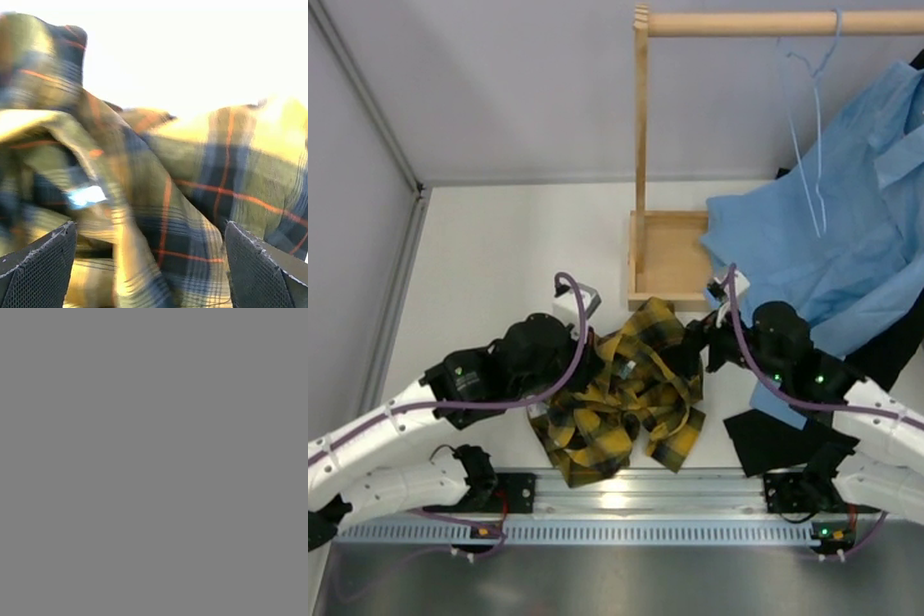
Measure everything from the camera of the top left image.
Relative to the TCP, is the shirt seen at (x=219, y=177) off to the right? yep
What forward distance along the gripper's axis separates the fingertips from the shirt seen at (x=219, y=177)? 0.089 metres
